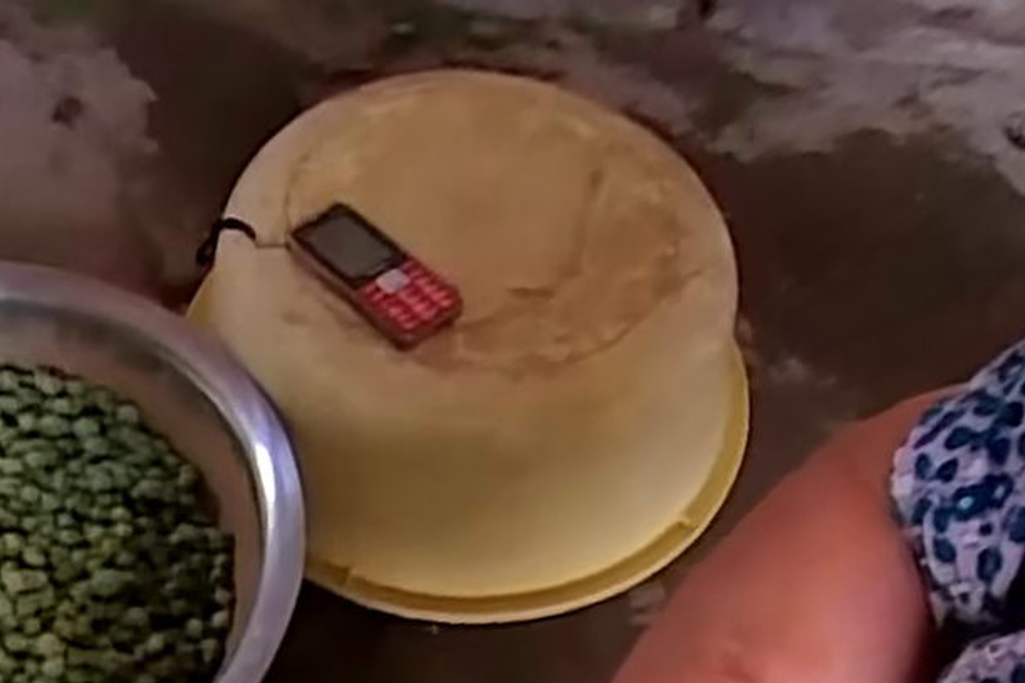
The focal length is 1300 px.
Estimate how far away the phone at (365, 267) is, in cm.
87.4
